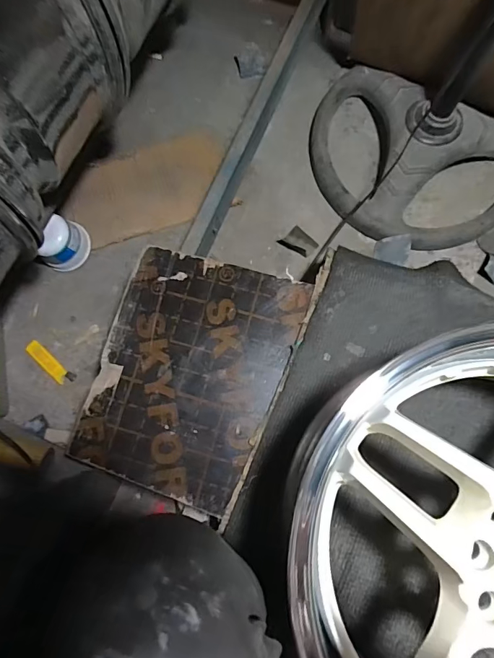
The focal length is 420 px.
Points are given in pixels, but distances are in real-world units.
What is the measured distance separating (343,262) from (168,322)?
0.854ft

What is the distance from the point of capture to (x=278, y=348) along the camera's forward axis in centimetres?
55.4

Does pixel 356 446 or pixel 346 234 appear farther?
pixel 346 234

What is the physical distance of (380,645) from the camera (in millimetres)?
455

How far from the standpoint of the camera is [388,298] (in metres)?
0.555

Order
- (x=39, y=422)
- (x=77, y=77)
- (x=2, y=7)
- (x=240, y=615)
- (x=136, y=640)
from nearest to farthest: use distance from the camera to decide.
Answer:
(x=136, y=640), (x=240, y=615), (x=2, y=7), (x=77, y=77), (x=39, y=422)

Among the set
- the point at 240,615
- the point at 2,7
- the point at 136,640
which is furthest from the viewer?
the point at 2,7

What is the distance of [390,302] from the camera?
552 mm

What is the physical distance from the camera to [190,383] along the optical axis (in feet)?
1.794

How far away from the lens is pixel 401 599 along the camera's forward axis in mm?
463

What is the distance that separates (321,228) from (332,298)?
27.1 centimetres

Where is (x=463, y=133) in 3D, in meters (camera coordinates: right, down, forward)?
(0.380, -0.343, 0.729)

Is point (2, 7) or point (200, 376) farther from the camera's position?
point (200, 376)

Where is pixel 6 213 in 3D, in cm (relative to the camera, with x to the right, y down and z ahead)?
(-24.5, -11.8, 42.1)

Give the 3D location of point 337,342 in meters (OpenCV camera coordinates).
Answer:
(0.118, 0.017, 0.540)

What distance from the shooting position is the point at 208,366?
0.550 meters

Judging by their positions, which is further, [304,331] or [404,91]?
[404,91]

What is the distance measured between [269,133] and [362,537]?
0.725m

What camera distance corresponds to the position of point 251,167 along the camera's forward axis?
806mm

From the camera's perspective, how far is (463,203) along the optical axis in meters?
0.812

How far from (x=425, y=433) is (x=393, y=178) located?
1.730 ft

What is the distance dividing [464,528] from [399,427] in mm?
96

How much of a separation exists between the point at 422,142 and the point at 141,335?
58.3cm
